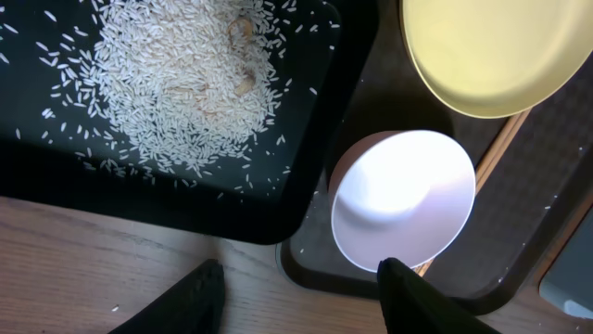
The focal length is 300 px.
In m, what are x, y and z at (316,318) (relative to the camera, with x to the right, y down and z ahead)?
(0.018, 0.159, 0.315)

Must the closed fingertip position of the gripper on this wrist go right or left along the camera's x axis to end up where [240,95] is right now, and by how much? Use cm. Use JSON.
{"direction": "left", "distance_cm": 4.1}

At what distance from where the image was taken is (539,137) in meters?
0.29

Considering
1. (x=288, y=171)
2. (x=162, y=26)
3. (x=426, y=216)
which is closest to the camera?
(x=162, y=26)

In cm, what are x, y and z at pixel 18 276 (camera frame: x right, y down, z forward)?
(-21.9, 8.5, 23.3)

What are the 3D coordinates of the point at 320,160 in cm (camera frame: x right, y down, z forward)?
(1.6, -0.5, 22.1)

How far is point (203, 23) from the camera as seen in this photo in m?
0.20

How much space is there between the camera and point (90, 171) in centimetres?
21.6

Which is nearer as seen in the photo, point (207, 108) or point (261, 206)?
point (207, 108)

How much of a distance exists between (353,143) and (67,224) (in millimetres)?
232

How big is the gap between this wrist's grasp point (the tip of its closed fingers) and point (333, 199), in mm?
128

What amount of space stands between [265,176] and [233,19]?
0.12 meters

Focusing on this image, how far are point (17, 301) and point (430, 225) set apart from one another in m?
0.35

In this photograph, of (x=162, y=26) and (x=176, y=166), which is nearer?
(x=162, y=26)

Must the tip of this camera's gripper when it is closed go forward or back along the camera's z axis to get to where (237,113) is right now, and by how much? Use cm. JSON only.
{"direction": "forward", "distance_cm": 12.7}

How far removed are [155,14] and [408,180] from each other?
23.2 centimetres

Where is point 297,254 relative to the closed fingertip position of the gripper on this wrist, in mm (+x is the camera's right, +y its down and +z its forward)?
(0, 47, 184)

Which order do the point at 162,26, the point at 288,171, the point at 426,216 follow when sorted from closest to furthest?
the point at 162,26, the point at 288,171, the point at 426,216

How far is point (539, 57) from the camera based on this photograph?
258mm

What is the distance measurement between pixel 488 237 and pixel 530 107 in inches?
5.76

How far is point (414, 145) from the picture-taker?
0.792 ft

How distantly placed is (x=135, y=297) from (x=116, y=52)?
20.2 centimetres

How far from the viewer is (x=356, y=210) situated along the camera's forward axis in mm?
270

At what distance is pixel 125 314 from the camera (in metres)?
0.27

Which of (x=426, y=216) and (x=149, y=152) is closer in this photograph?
(x=149, y=152)

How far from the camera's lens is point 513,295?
34.4 centimetres

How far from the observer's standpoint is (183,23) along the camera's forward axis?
0.19m
